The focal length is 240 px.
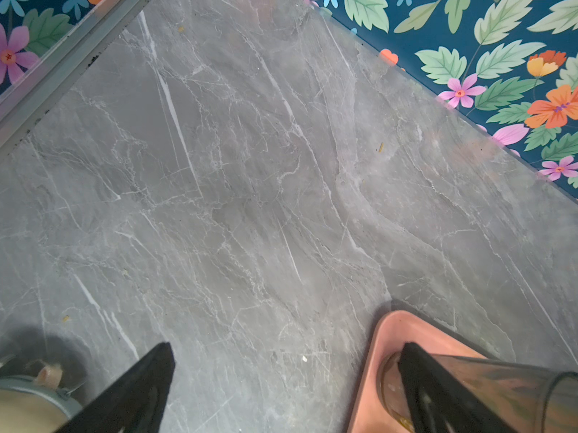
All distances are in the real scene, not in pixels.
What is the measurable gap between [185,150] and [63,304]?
0.506 feet

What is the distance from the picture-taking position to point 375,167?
31.5cm

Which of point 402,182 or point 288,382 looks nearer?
point 288,382

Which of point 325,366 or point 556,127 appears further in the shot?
point 556,127

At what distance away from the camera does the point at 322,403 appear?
0.224m

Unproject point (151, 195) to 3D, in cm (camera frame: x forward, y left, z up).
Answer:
(22.7, 12.6, 1.8)

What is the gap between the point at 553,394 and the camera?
0.130 meters

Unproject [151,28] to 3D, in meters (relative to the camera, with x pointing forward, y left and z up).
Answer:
(0.271, 0.151, 0.194)

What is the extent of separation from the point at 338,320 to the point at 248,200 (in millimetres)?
149

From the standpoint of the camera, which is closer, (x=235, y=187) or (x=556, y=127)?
(x=235, y=187)

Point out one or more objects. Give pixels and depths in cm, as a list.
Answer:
- tall smoky-grey tumbler (519, 393): 13.7 cm

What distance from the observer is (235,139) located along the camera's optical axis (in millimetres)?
266

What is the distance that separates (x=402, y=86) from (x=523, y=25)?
0.488 feet

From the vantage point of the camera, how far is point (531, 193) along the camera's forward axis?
411mm

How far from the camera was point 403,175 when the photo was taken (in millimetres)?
327

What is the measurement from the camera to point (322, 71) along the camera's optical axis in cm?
33.1

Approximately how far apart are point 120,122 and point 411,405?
0.967 feet

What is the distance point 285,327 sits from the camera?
232 millimetres
